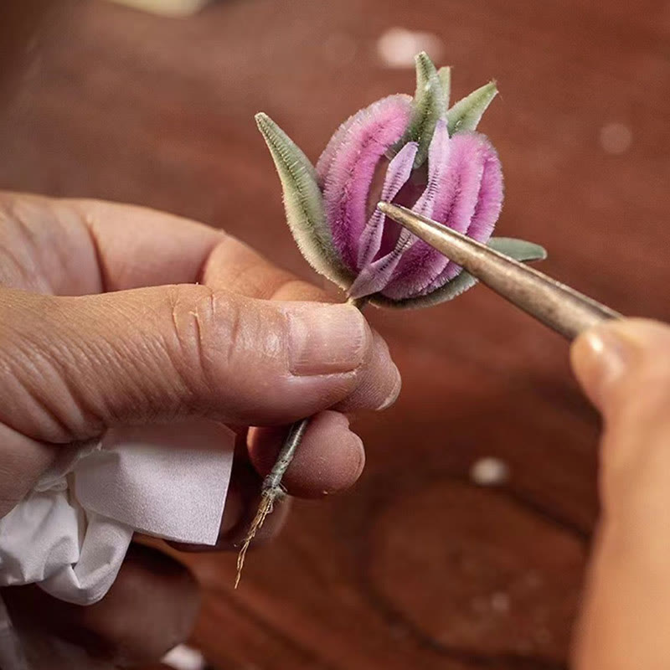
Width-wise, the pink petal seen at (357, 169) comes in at 0.4 inches.
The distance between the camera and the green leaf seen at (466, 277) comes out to 9.8 inches.
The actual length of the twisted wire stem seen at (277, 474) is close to 2.3 inches.
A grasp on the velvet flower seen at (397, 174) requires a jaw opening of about 1.6 inches.
